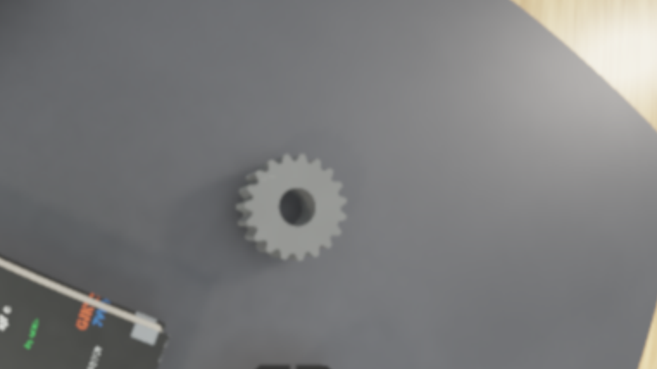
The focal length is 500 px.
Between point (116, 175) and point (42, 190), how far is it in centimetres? 2.7
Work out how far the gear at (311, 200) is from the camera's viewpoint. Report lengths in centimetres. 17.3
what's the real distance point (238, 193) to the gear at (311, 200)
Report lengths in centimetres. 2.6
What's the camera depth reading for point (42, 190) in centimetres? 15.1
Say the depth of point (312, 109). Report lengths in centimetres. 19.0
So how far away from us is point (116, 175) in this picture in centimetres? 16.1
